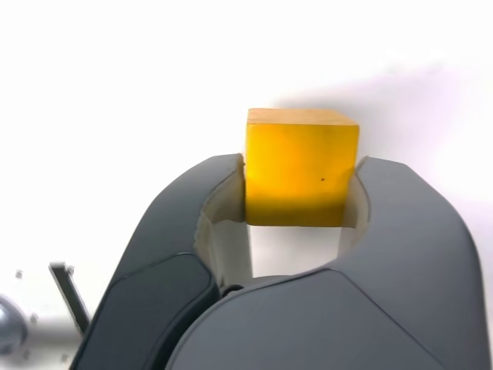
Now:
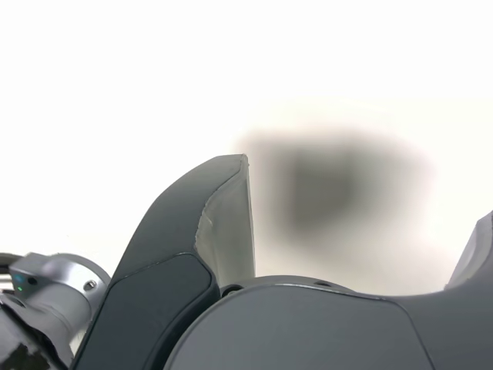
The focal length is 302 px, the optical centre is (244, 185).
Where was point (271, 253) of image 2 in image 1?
[125, 235]
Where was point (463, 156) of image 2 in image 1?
[238, 85]
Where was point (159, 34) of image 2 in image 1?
out of view
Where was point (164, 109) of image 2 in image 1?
out of view
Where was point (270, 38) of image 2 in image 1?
[16, 31]
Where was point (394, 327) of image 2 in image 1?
on the gripper
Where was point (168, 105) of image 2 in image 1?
out of view
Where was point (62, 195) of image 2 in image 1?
out of view
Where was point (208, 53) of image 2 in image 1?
out of view
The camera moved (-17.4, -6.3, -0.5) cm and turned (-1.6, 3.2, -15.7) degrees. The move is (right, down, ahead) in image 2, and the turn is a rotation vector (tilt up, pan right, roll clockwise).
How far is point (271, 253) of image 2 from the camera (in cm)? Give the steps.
Same point in image 1: (125, 235)
Lens distortion: small
Corrected for the turn = (125, 235) rotated by (1.6, -3.2, 15.7) degrees = (97, 191)
Parallax in x = 97 - 271 = -174 px
Pixels from centre = 97 - 244 = -147 px
Depth = (focal length * move right - pixels from centre * move ahead) / parallax = (302 * (-17.4) - (-147) * (-0.5)) / (-174) = (-5254.8 - 73.5) / (-174) = -5328.3 / (-174) = 30.6 cm
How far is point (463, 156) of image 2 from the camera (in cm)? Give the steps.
Same point in image 1: (238, 85)
Lens distortion: small
Corrected for the turn = (238, 85) rotated by (1.6, -3.2, 15.7) degrees = (250, 75)
Parallax in x = 250 - 463 = -213 px
Pixels from centre = 250 - 244 = 6 px
Depth = (focal length * move right - pixels from centre * move ahead) / parallax = (302 * (-17.4) - 6 * (-0.5)) / (-213) = (-5254.8 - (-3)) / (-213) = -5251.8 / (-213) = 24.7 cm
